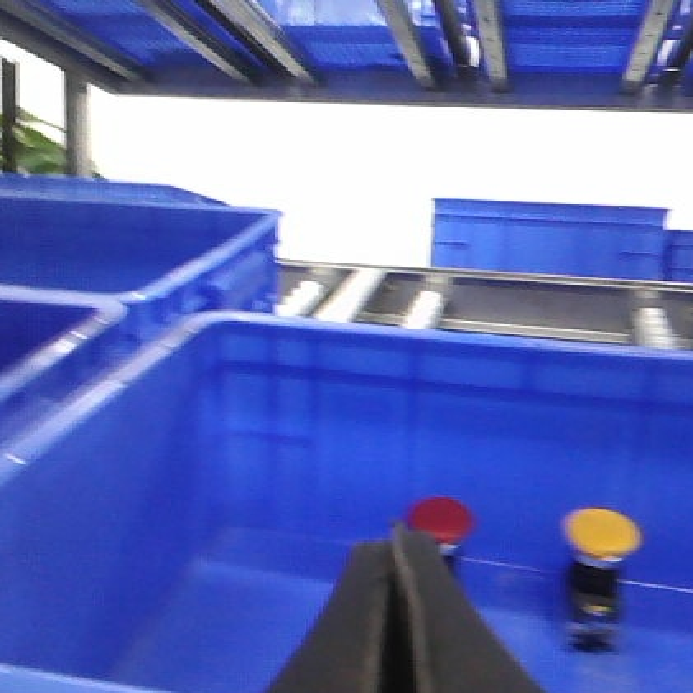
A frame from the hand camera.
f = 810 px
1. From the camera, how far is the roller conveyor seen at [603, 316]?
Somewhere near 120.4 centimetres.
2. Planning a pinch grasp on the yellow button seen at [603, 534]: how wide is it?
4.0 centimetres
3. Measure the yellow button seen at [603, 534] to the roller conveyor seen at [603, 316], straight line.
Around 80.4 centimetres.
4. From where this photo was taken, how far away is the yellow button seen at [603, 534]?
I'd estimate 44.8 centimetres.
